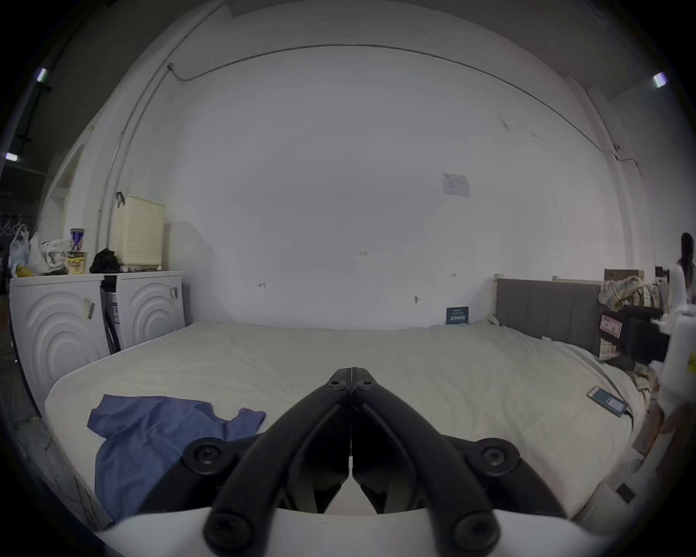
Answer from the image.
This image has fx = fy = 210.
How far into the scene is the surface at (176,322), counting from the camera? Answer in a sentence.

Relative to the camera, the surface at (176,322) sits at a depth of 103.5 cm.

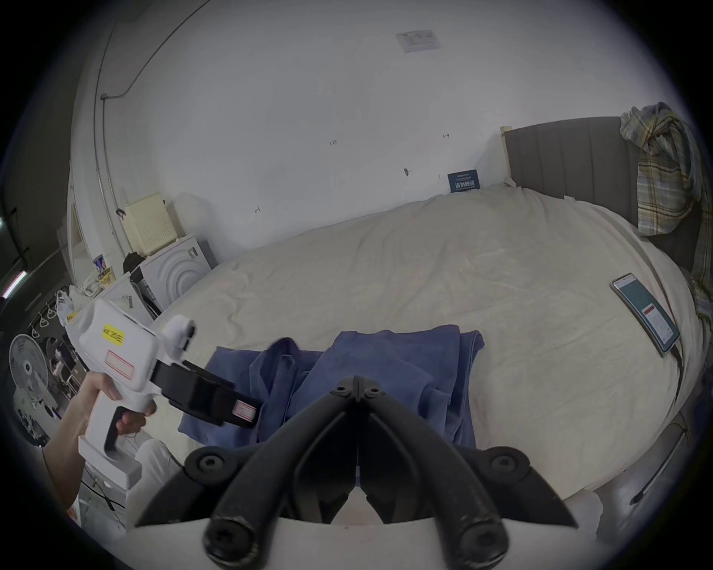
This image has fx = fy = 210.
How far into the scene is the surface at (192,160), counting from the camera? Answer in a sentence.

Relative to the camera, the surface at (192,160) sits at a depth of 111.5 cm.

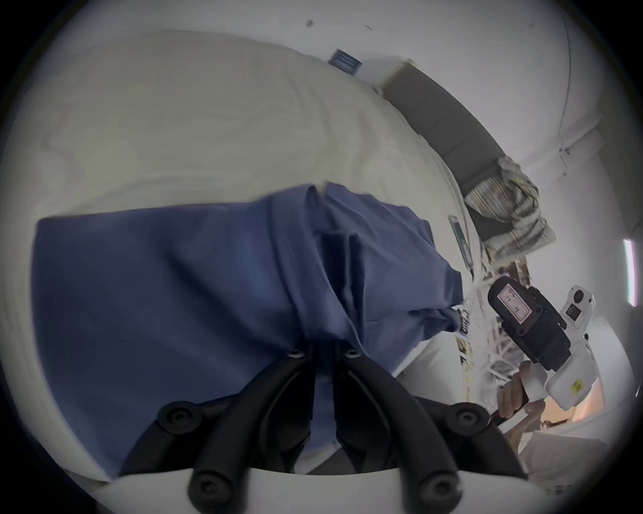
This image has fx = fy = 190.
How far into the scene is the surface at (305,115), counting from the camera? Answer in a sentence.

Relative to the camera, the surface at (305,115) sits at a depth of 24.1 cm.

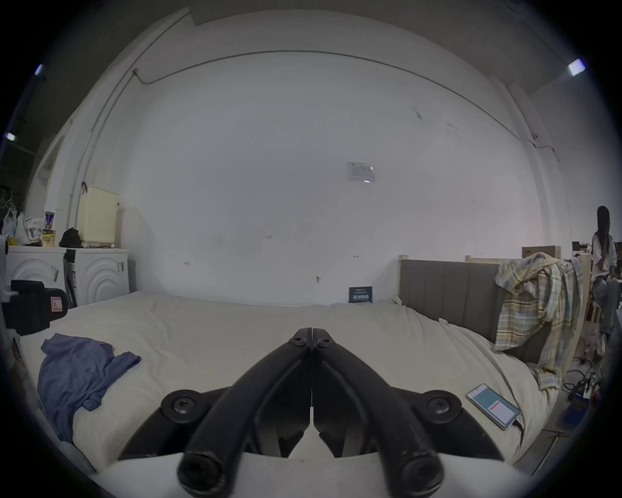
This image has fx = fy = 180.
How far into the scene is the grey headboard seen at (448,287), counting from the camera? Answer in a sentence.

Relative to the camera, the grey headboard seen at (448,287) sits at a depth of 68.3 cm.

